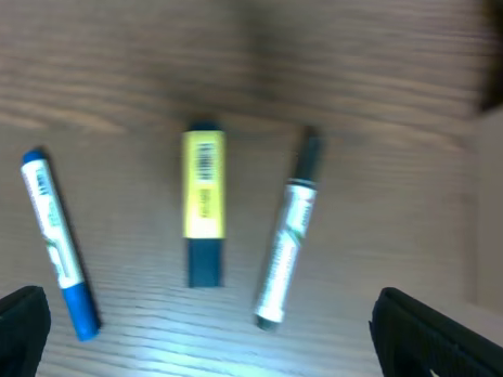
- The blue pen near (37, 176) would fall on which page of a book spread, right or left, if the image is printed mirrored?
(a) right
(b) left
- a
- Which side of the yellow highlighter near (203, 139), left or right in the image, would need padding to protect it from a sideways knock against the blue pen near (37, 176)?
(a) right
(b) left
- b
